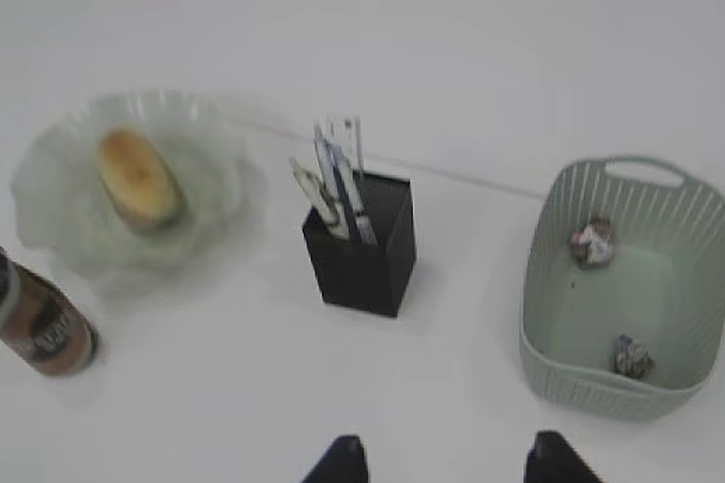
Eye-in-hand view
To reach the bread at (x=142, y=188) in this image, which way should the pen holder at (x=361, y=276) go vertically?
Up.
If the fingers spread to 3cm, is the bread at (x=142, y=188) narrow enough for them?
No.
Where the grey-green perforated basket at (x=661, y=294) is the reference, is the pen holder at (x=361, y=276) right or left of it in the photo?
Left.
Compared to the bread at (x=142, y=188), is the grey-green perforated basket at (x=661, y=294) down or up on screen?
Down.
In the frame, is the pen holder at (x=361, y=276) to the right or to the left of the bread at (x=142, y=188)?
Right.
